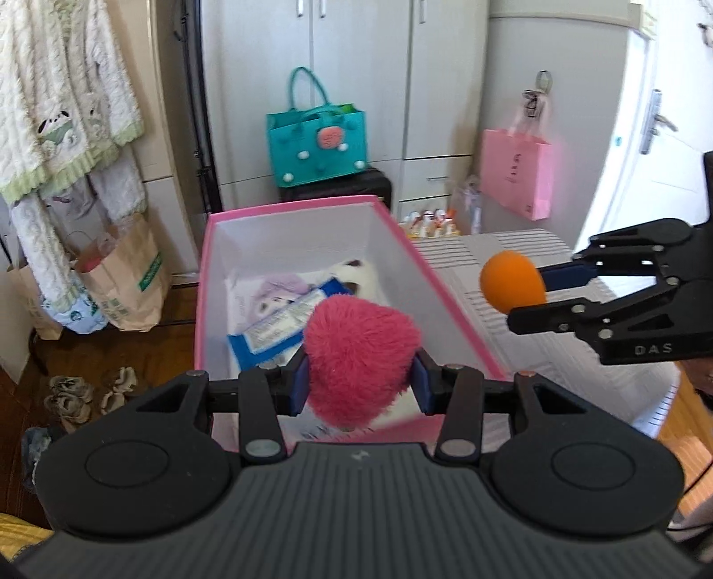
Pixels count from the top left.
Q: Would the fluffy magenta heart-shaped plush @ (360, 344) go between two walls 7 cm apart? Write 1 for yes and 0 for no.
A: 1
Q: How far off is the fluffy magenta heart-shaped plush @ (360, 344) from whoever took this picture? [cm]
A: approximately 13.8 cm
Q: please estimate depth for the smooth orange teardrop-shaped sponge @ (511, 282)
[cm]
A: approximately 19.4 cm
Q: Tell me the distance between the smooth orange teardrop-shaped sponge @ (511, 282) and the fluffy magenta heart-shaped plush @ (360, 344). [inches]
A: approximately 4.5 in
